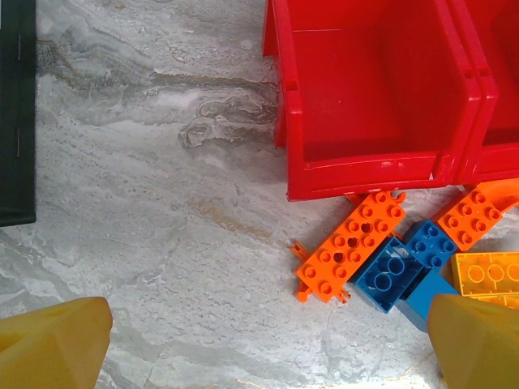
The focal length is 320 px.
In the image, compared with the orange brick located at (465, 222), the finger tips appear lower.
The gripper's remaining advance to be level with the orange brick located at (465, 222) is 0.150 metres.
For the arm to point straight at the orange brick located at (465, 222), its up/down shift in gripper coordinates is 0.056 metres down.
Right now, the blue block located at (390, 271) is 0.170 metres from the gripper tips.
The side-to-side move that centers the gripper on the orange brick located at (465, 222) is 0.158 metres to the right.
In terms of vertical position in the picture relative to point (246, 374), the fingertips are further up.
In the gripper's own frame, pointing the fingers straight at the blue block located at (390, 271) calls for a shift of 0.091 metres to the right and 0.080 metres down.
